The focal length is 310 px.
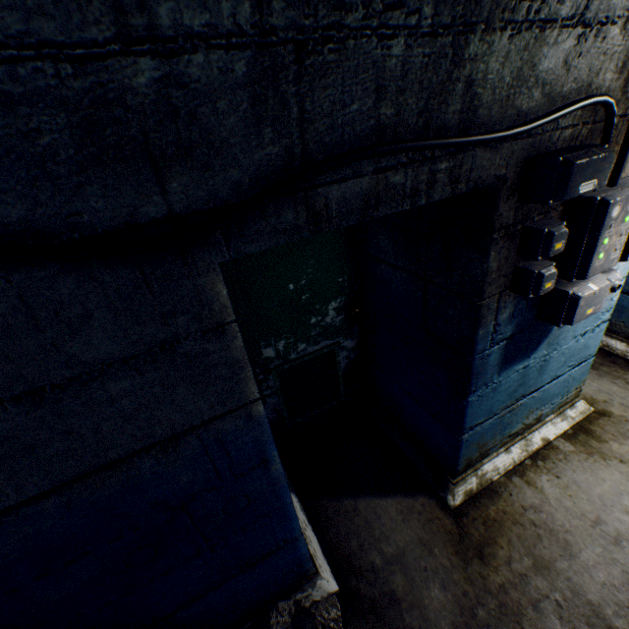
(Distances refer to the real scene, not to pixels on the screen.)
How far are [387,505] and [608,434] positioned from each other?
187 cm

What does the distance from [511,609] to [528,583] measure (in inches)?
7.3

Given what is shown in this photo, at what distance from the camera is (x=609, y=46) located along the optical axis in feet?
3.61

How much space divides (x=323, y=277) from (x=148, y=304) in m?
1.56

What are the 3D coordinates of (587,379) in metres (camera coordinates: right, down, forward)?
(2.60, 0.62, 3.00)

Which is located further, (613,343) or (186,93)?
(613,343)

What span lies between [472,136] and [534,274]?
29.6 inches

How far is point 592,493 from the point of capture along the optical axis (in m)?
2.16

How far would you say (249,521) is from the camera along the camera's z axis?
1.40 metres

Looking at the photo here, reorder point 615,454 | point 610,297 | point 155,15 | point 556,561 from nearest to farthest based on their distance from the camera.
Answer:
1. point 155,15
2. point 556,561
3. point 610,297
4. point 615,454

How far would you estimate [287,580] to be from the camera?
176cm

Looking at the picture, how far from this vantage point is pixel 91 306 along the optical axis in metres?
0.79

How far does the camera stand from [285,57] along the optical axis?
2.23 feet

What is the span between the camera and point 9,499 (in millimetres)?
893

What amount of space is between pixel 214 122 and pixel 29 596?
1596 millimetres

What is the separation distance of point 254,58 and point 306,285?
1.64 m

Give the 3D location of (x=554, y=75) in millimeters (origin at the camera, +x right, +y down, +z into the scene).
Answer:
(816, -813, 1068)

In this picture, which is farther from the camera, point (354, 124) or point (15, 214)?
point (354, 124)

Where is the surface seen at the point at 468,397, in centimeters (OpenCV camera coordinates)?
(89, 48, 182)

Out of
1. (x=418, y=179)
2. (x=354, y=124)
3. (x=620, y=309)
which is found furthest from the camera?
(x=620, y=309)

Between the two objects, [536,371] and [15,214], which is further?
[536,371]

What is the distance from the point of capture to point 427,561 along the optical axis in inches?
77.3

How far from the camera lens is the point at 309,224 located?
0.95 meters
